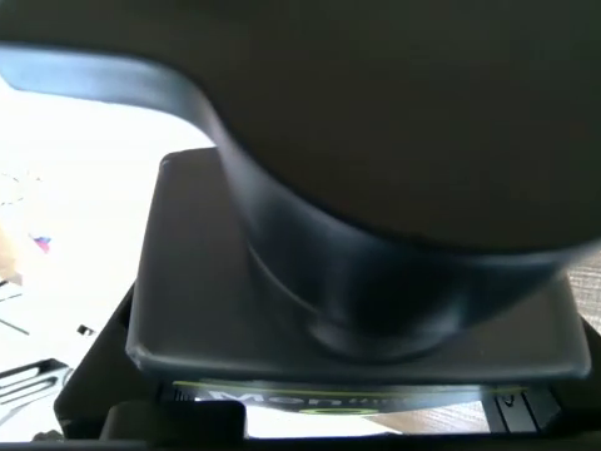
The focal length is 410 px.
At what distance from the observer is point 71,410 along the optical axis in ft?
0.23

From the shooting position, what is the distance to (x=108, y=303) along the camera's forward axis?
34.8 cm

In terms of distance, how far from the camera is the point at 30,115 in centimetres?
32.2

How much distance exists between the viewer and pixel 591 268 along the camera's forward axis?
18.7cm

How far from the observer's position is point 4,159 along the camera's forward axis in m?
0.33

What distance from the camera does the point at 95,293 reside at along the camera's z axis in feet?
1.14
